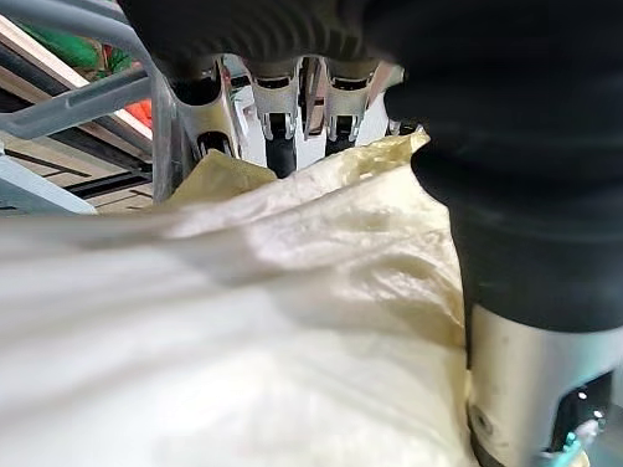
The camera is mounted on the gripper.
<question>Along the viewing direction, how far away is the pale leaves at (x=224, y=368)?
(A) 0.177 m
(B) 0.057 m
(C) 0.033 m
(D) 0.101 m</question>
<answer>(D) 0.101 m</answer>
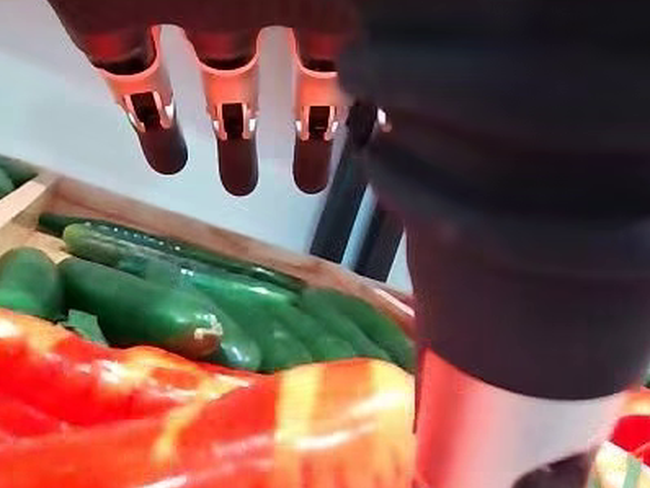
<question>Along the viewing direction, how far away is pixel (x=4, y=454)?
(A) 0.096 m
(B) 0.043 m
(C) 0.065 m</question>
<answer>(A) 0.096 m</answer>
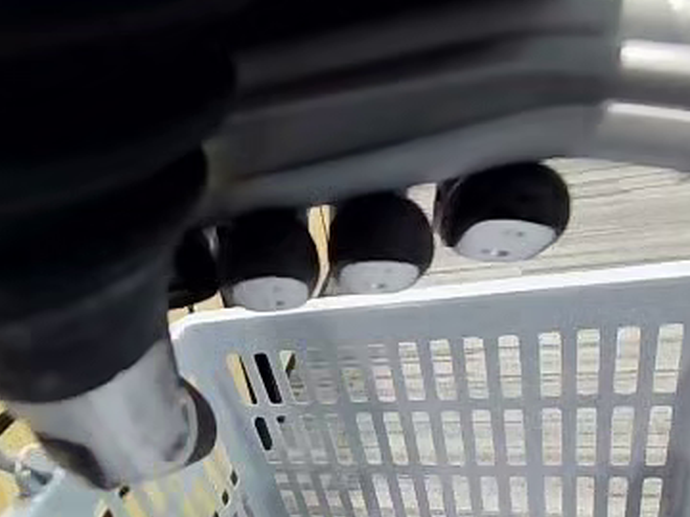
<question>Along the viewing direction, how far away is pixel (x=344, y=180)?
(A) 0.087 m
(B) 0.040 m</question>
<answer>(A) 0.087 m</answer>
